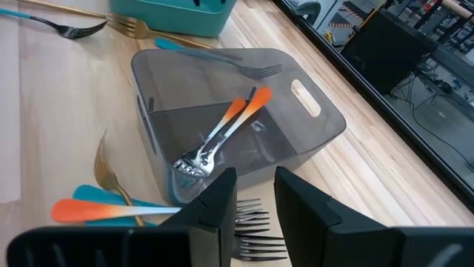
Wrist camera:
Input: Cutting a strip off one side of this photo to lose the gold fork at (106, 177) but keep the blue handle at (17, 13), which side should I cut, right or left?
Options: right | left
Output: right
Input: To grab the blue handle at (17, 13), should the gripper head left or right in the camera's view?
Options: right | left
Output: left
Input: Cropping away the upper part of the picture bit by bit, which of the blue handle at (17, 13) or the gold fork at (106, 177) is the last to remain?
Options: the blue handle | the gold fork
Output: the gold fork
